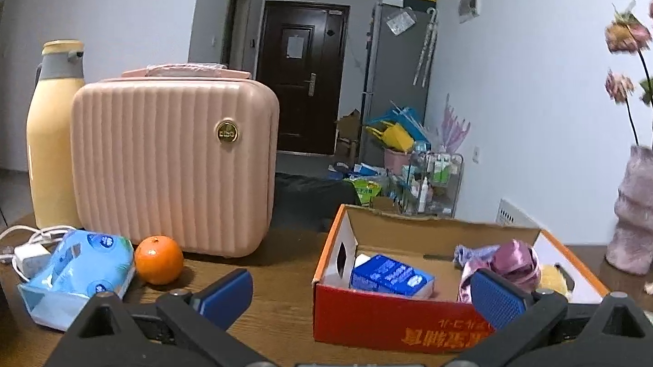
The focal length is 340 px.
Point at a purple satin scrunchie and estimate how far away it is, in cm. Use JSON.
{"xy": [515, 261], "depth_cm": 32.5}
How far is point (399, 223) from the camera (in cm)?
50.9
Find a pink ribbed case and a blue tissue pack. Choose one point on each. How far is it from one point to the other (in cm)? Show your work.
Pink ribbed case: pixel (174, 161), depth ≈ 37.5 cm
Blue tissue pack: pixel (393, 275), depth ≈ 34.5 cm
Offset across the image ≈ 28.9 cm
Depth offset = 37.5 − 34.5 = 3.0 cm
Distance = √(offset across the image² + depth offset²) = √(28.9² + 3.0²) = 29.1 cm
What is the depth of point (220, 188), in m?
0.393
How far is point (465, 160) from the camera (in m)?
2.019
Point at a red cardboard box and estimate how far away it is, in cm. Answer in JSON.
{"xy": [387, 320], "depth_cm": 29.7}
